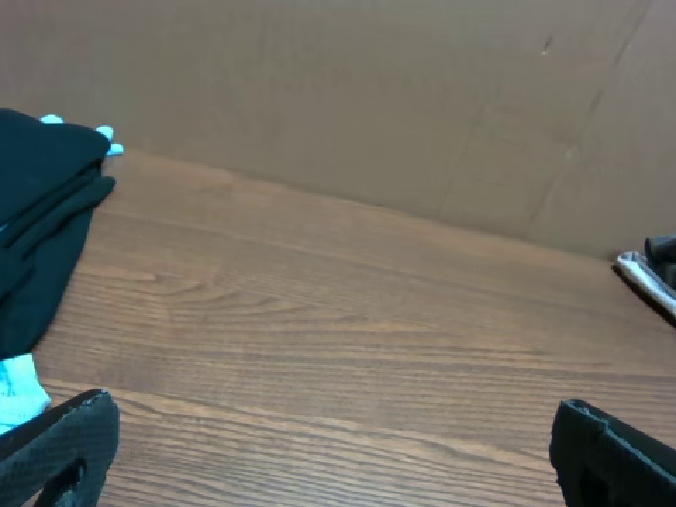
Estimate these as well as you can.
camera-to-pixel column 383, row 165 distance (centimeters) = 61
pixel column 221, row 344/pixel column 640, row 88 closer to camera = pixel column 221, row 344
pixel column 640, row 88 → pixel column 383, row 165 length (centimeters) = 34
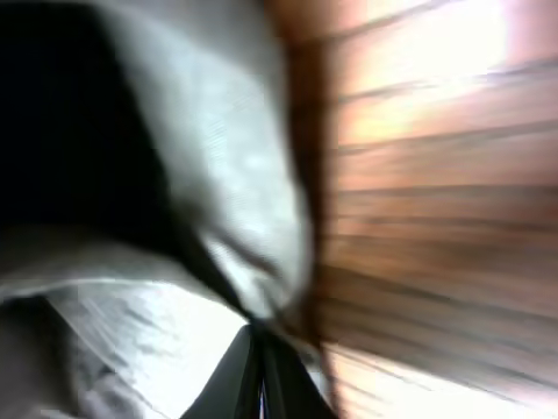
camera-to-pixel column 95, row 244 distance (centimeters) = 12
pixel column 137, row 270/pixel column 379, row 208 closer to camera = pixel column 379, row 208
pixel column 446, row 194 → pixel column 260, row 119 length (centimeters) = 4
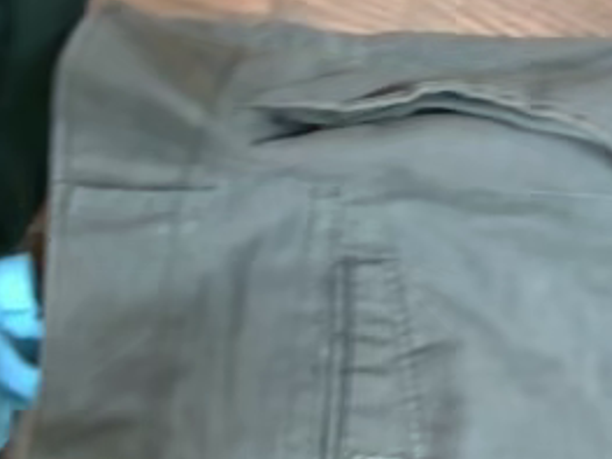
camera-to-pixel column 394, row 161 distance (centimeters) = 28
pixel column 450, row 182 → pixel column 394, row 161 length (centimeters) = 2
